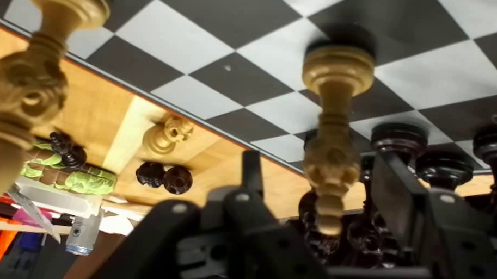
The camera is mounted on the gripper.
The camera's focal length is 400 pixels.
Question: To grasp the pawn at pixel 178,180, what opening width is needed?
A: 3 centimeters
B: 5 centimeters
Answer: A: 3 centimeters

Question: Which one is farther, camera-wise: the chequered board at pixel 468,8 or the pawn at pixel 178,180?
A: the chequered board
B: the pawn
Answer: B: the pawn

